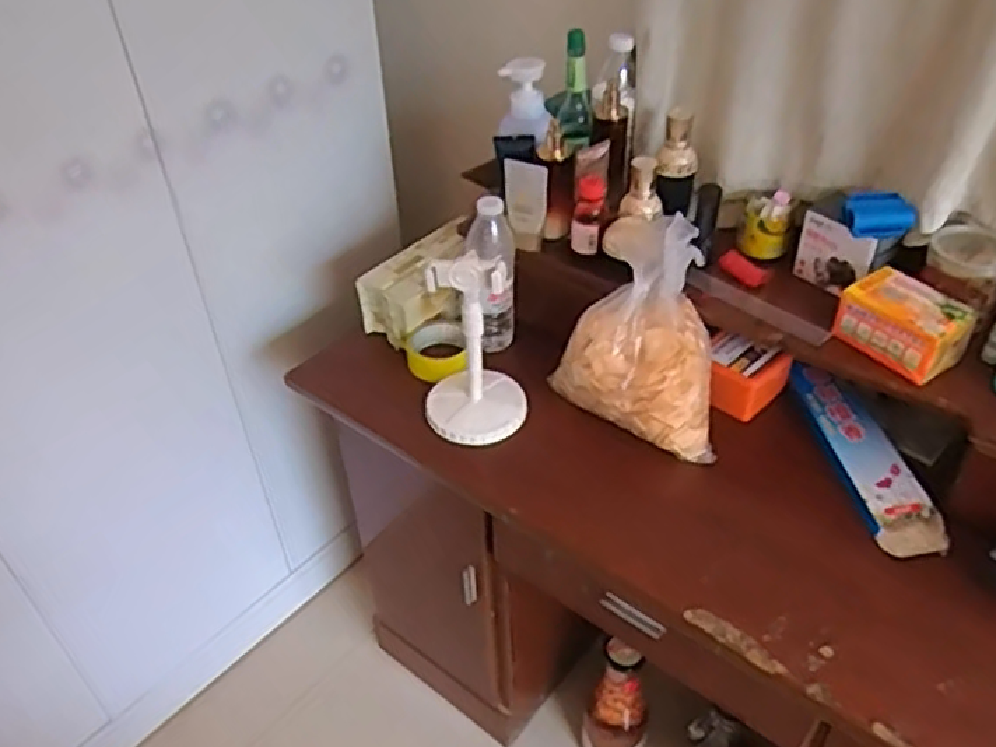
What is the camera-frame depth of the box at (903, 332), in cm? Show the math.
Edges: (840, 295), (962, 357)
Actual size across the view ≈ 14.5 cm
Size in pixels = √((962 - 840)² + (357 - 295)²) = 137 px
Focal length ≈ 830 px
Distance from the camera = focal length · actual size / size in pixels = 830 · 14.5 / 137 = 87.8 cm
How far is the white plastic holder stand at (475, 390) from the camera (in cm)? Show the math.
Edges: (452, 260), (483, 447)
Actual size across the view ≈ 22.0 cm
Size in pixels = √((483 - 452)² + (447 - 260)²) = 190 px
Distance from the camera = focal length · actual size / size in pixels = 830 · 22.0 / 190 = 96.1 cm
